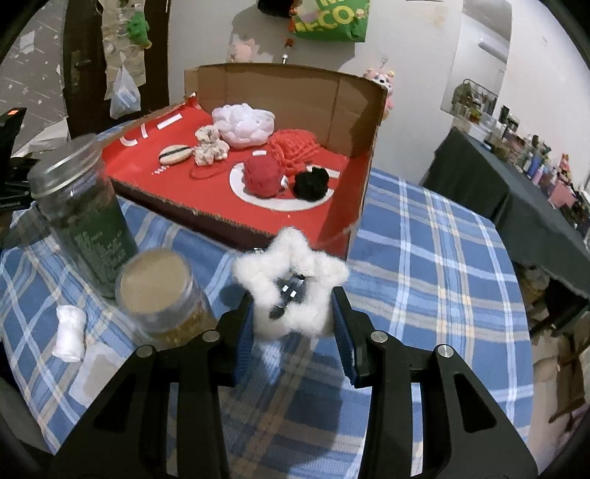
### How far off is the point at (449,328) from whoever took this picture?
15.8 centimetres.

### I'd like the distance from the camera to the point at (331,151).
36.5 centimetres.

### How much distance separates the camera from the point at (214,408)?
4.5 centimetres.

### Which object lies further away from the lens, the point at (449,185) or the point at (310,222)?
The point at (449,185).

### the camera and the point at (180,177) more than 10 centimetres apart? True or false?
True.

